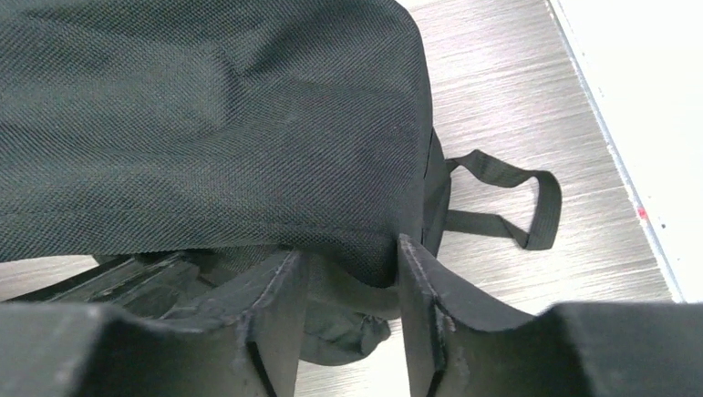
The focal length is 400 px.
What depth would a depth sensor at the camera report for the surface at (x=286, y=393) (mm)? A rough figure will do.
103 millimeters

Need depth of the surface at (x=418, y=189) from the camera. In mm, please. A rough figure will do.
154 millimeters

the surface at (x=492, y=314) vs the bag seen at (x=199, y=114), which is further away
the bag seen at (x=199, y=114)

Say which is more distant from the camera: the surface at (x=444, y=42) or the surface at (x=171, y=273).
the surface at (x=444, y=42)

In terms of distance to the camera, which is greater: the surface at (x=444, y=55) or the surface at (x=299, y=73)?
the surface at (x=444, y=55)

If you measured straight from the surface at (x=444, y=42) to the bag seen at (x=199, y=114) with a ruler, what would you get (mm)? A rough figure will do.
472 millimeters

